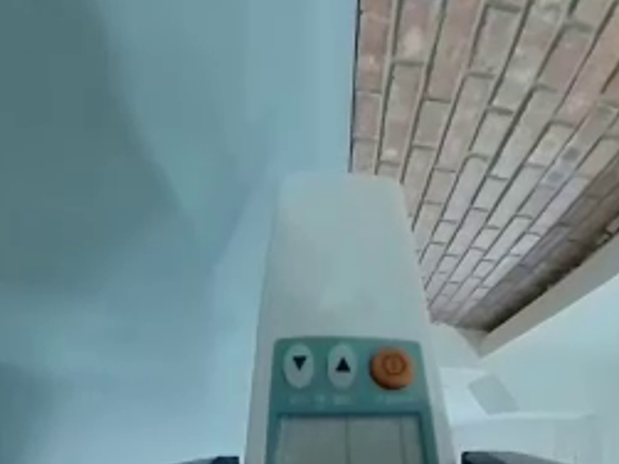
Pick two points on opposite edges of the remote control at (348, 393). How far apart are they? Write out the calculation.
True size ≈ 5.0 cm
Opposite edges: (252, 393), (442, 393)
Size in pixels = 442 - 252 = 190 px
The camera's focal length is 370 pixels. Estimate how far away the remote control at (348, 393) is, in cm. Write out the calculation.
Depth = focal length * true size / size in pixels = 370 * 5.0 / 190 = 9.7 cm
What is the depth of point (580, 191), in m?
0.716
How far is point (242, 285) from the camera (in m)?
0.223
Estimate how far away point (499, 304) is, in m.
1.304
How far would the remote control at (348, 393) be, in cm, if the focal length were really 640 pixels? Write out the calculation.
Depth = focal length * true size / size in pixels = 640 * 5.0 / 190 = 16.8 cm
